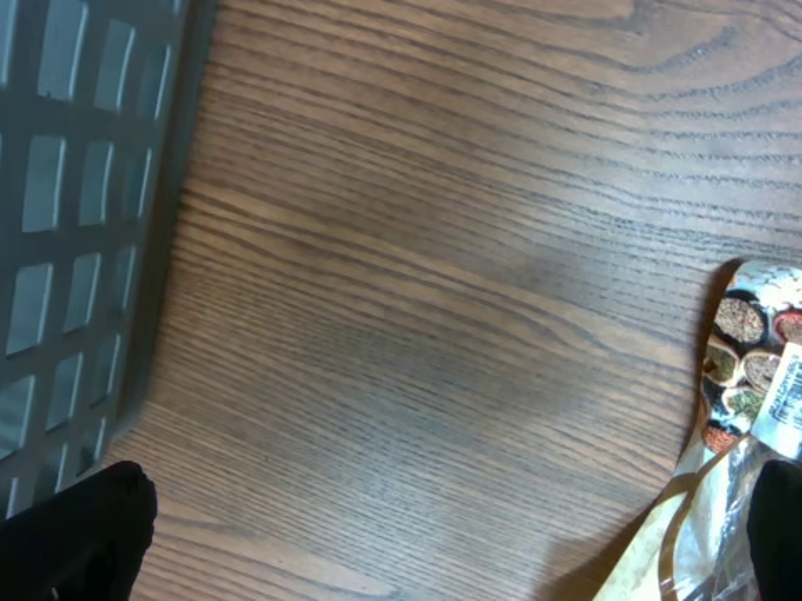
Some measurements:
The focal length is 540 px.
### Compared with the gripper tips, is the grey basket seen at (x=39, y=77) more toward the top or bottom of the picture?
The grey basket seen at (x=39, y=77) is nearer the top of the picture than the gripper tips.

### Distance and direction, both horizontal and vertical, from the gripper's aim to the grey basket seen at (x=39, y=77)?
Go 0.101m left and 0.064m up.

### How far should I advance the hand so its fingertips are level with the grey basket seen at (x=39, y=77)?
0.076m along the approach axis.

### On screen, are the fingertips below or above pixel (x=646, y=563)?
In the image, the fingertips are above pixel (x=646, y=563).

